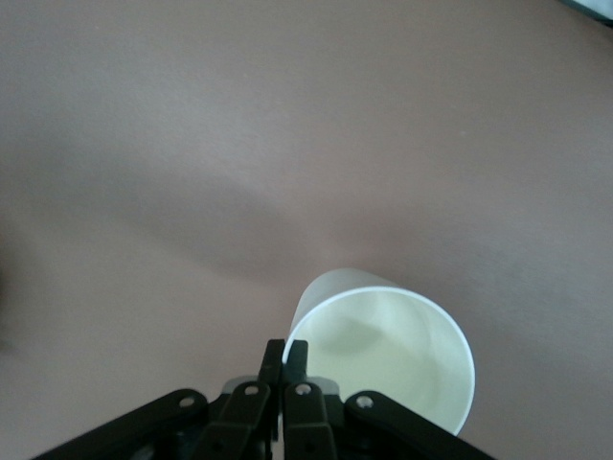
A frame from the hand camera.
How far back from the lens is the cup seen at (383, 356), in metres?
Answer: 0.200 metres
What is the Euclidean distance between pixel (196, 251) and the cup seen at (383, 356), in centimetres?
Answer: 18.1 centimetres
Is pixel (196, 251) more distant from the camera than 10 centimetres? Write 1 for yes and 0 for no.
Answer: 1
